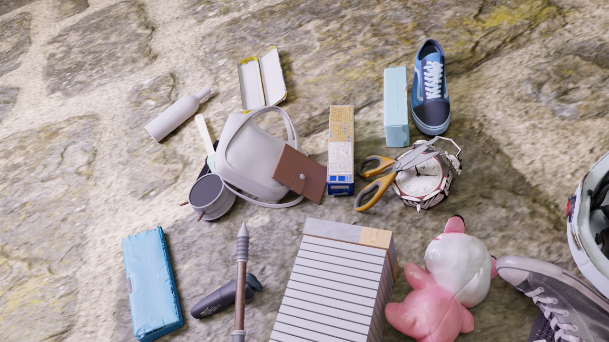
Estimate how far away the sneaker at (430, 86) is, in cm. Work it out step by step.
Edge pixels: (430, 38), (430, 135)
Real span parallel to the image plane ≈ 21.1 cm
Span in pixels = 135 - 38 = 97 px
Focal length ≈ 440 px
Depth = focal length × real span / span in pixels = 440 × 21.1 / 97 = 95.7 cm
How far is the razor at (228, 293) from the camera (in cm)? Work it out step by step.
Edge pixels: (190, 313), (258, 281)
Real span parallel to the image plane ≈ 14.2 cm
Span in pixels = √((258 - 190)² + (313 - 281)²) = 75 px
Depth = focal length × real span / span in pixels = 440 × 14.2 / 75 = 83.3 cm
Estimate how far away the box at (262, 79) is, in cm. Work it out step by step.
Edge pixels: (264, 52), (277, 105)
Real span parallel to the image plane ≈ 14.4 cm
Span in pixels = √((277 - 264)² + (105 - 52)²) = 55 px
Depth = focal length × real span / span in pixels = 440 × 14.4 / 55 = 115.2 cm
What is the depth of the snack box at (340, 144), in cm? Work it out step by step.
Edge pixels: (340, 104), (340, 195)
Real span parallel to the image plane ≈ 19.5 cm
Span in pixels = 195 - 104 = 91 px
Depth = focal length × real span / span in pixels = 440 × 19.5 / 91 = 94.3 cm
